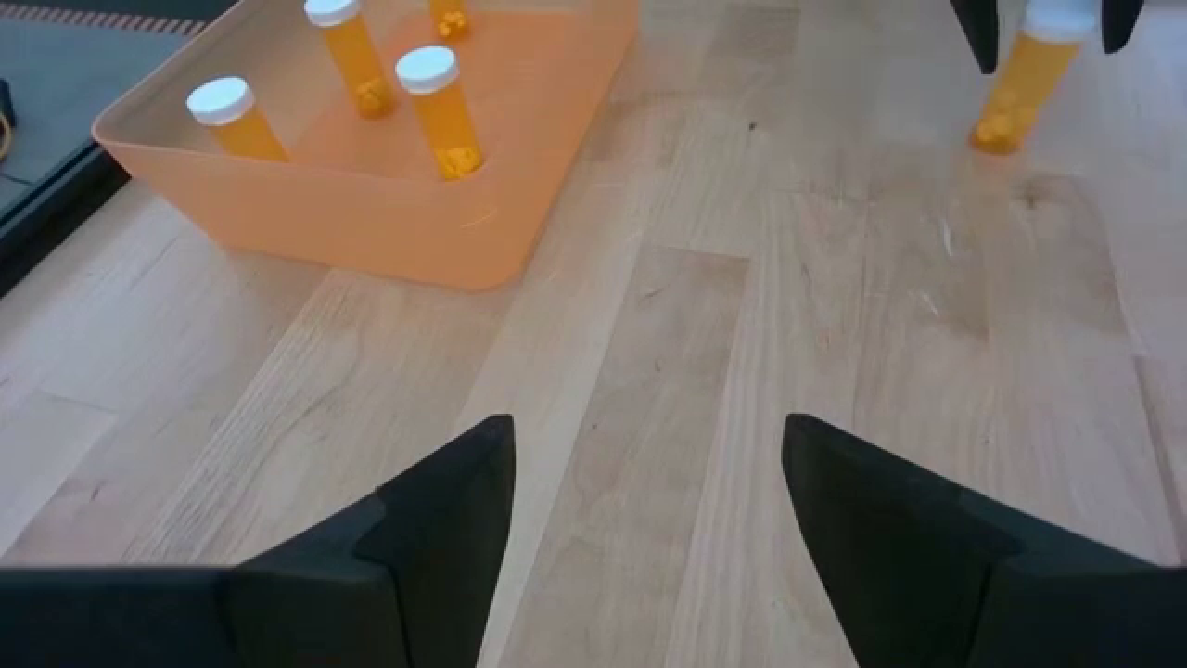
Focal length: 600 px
**Question:** An arrow in the image starts at the white cap seen at [427, 67] and ends at the narrower bottle seen at [219, 102]. Ignoring vertical movement, which way does it point, right or left?
**Answer:** Left.

**Question:** With zero at the image's left edge, would a horizontal ruler reading at the white cap seen at [427, 67] exceed one at the narrower bottle seen at [219, 102]?
**Answer:** Yes.

